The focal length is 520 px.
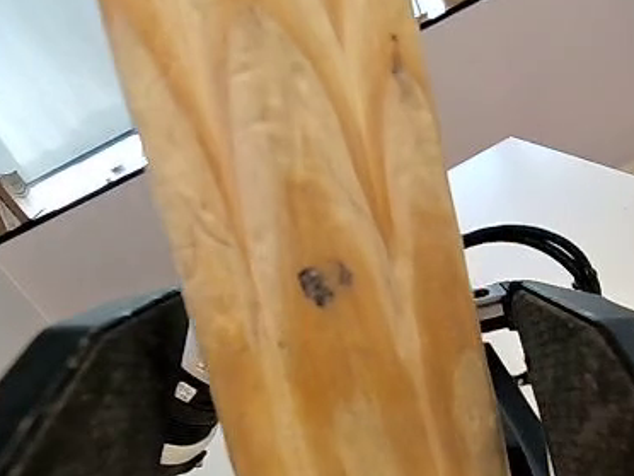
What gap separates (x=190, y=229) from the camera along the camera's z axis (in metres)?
0.07

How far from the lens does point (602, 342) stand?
0.07 meters

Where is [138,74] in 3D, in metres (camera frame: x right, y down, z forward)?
(-0.023, -0.021, 0.071)

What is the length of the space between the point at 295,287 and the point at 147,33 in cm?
3.8

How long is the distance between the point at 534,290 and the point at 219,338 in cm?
5.4

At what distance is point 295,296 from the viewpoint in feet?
0.22

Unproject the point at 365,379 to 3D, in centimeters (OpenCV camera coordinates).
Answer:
(0.7, 1.9, 6.9)

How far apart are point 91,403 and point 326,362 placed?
0.098 feet

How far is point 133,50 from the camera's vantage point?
0.234 ft

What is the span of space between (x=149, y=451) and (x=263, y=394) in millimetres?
21

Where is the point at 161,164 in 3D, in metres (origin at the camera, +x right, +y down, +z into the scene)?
(-0.020, -0.009, 0.070)

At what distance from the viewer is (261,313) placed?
0.224 ft

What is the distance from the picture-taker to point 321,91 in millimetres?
71

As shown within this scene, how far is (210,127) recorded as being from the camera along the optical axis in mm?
70

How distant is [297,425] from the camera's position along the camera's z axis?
0.07m

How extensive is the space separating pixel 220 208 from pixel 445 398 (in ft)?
0.13

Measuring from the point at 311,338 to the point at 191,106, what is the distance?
34mm

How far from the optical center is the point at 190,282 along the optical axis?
6.9 centimetres
